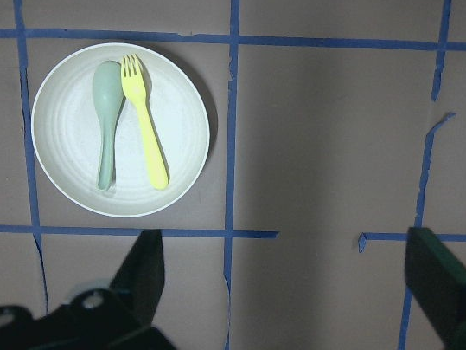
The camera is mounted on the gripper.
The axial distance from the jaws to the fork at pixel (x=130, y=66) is 30.5 cm.
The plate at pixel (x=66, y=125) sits 39.8 cm from the gripper's fingertips.
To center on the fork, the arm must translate left.
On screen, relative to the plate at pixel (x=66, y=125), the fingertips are lower.
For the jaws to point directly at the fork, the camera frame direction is up.
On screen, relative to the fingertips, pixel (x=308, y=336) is lower.
